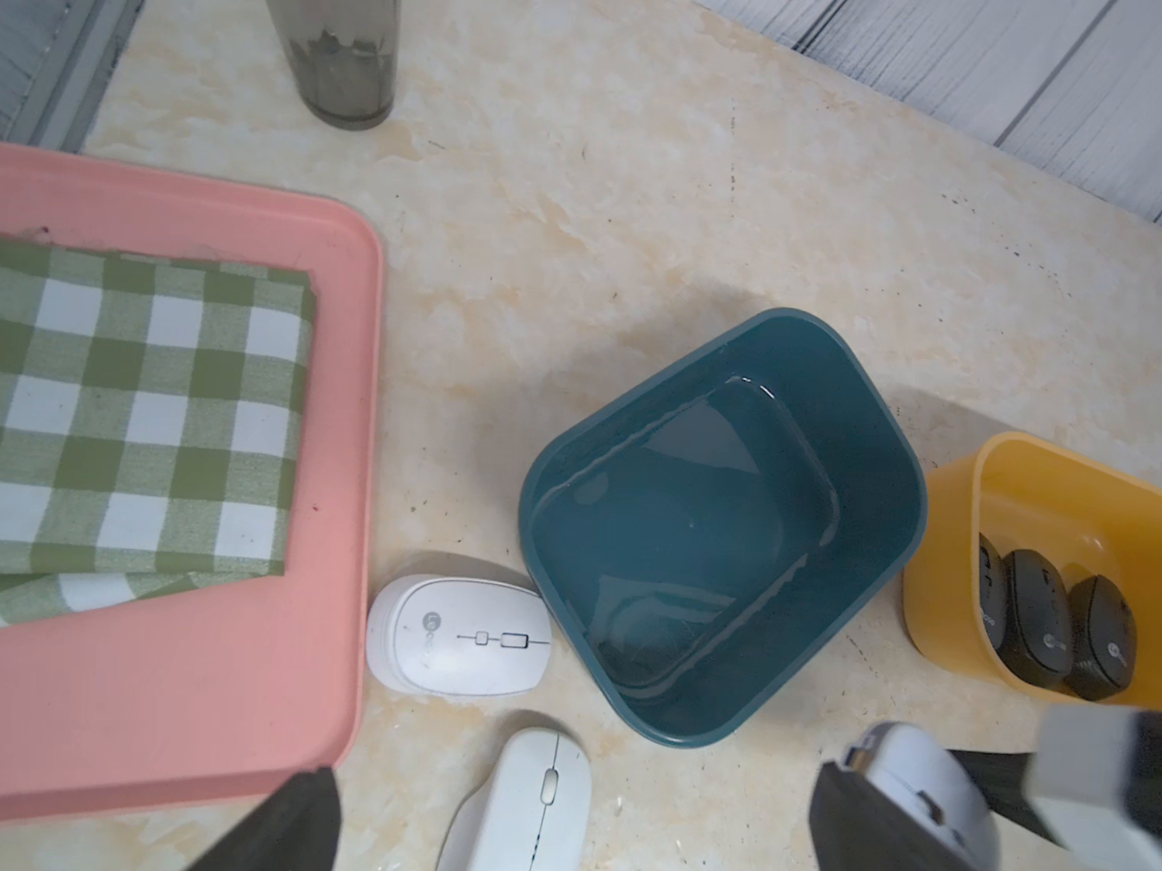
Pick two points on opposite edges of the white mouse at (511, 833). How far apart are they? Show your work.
Actual size: about 6.6 cm
Edge pixels: (455, 819), (581, 850)
Size in the image = sqrt((581 - 455)^2 + (850 - 819)^2) = 130 px
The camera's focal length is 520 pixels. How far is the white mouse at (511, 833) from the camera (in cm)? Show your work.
Distance from the camera = focal length * actual size / size in the image = 520 * 6.6 / 130 = 26.4 cm
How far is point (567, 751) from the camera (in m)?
0.281
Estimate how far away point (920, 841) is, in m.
0.072
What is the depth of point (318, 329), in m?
0.300
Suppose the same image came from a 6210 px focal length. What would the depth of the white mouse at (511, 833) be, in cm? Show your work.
Distance from the camera = focal length * actual size / size in the image = 6210 * 6.6 / 130 = 315.3 cm
